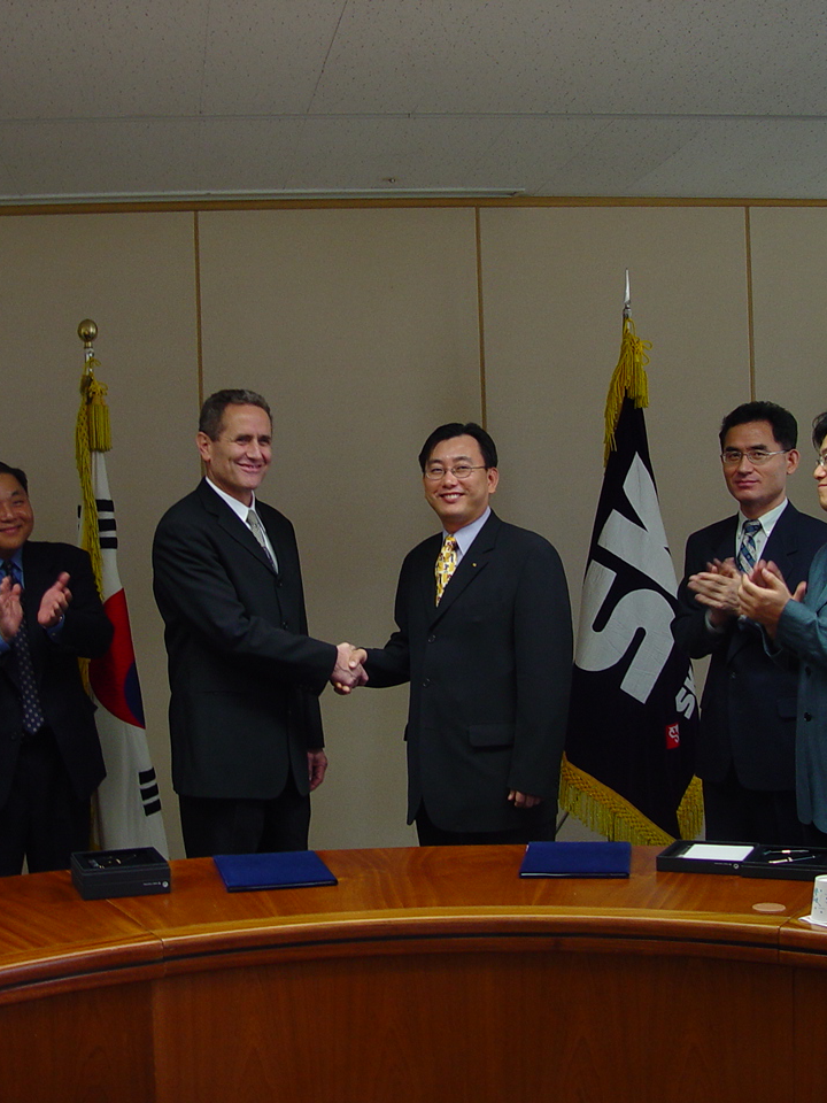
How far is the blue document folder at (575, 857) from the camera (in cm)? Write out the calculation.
Edges: (522, 859), (630, 859)
Actual span ~ 20.0 cm
Span in pixels = 630 - 522 = 108 px
Focal length ~ 1180 px
Distance = focal length * actual span / span in pixels = 1180 * 20.0 / 108 = 218.5 cm
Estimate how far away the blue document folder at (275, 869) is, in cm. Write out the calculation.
Edges: (219, 873), (328, 869)
Actual span ~ 20.0 cm
Span in pixels = sqrt((328 - 219)**2 + (873 - 869)**2) = 109 px
Distance = focal length * actual span / span in pixels = 1180 * 20.0 / 109 = 216.5 cm
